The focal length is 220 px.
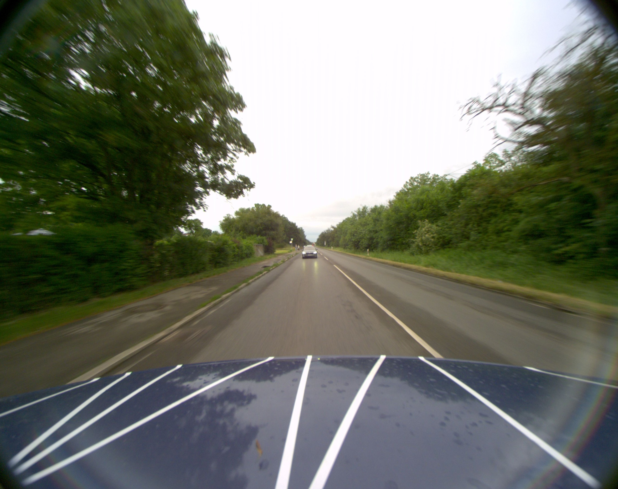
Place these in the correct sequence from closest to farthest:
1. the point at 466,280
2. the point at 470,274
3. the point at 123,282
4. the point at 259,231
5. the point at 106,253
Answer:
the point at 106,253 → the point at 123,282 → the point at 466,280 → the point at 470,274 → the point at 259,231

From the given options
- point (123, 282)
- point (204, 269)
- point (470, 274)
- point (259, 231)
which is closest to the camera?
point (123, 282)

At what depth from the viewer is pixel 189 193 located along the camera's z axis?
8701 mm

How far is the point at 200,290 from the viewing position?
8.09m

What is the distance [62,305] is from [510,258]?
59.1ft

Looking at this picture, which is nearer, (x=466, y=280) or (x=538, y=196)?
(x=466, y=280)

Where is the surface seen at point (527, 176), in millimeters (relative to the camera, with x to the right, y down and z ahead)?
(13940, -4485, 13885)

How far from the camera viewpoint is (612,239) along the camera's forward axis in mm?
7225

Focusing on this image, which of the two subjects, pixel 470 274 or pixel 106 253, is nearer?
pixel 106 253

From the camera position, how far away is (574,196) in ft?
28.3

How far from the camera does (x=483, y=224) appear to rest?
14.7 metres

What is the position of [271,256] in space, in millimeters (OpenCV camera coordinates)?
(-4895, 1236, 27555)

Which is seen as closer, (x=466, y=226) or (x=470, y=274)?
(x=470, y=274)

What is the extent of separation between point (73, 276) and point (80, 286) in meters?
0.41

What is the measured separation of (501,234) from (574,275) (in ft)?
18.7

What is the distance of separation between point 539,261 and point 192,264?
58.1 ft

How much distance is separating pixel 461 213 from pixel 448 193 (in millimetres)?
7192

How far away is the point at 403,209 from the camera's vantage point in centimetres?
2429

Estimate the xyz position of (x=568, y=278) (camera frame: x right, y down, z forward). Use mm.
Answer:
(9934, 1194, 8338)

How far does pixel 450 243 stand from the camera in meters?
18.9

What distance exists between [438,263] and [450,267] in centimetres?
141

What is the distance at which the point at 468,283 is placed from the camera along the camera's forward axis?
8330 mm

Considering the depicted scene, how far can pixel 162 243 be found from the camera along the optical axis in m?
9.90
